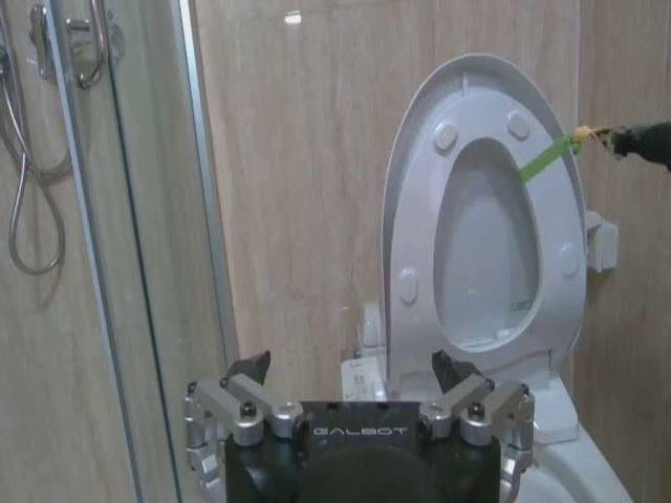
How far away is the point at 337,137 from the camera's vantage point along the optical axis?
3.152 ft

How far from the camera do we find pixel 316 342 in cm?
102.3

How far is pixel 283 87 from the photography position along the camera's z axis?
3.073 feet

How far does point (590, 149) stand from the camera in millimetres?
938

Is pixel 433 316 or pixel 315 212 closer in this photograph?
pixel 433 316

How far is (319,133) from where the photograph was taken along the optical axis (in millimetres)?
957

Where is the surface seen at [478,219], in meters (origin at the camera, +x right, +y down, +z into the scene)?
(0.300, -0.057, 0.718)

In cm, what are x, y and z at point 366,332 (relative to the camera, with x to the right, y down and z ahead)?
(7.0, 14.1, 82.4)

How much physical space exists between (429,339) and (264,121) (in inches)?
24.58

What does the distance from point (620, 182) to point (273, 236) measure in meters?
0.934

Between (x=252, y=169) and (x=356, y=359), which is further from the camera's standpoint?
(x=252, y=169)

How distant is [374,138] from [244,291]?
19.89 inches

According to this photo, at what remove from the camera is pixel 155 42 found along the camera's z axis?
0.846 meters

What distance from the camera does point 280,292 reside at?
1008mm

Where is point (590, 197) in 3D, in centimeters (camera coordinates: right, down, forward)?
(72.7, -12.4, 96.3)

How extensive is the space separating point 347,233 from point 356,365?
31.8cm

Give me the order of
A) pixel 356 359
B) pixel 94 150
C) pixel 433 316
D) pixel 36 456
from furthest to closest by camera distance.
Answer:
pixel 36 456 > pixel 94 150 > pixel 356 359 > pixel 433 316

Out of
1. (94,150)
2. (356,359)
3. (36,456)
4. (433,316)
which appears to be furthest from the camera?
(36,456)

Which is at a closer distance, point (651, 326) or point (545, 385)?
point (545, 385)

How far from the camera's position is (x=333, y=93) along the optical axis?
37.15 inches

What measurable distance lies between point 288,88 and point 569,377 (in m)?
1.093

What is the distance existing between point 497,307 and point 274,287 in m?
0.601

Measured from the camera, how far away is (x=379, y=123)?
96.1cm
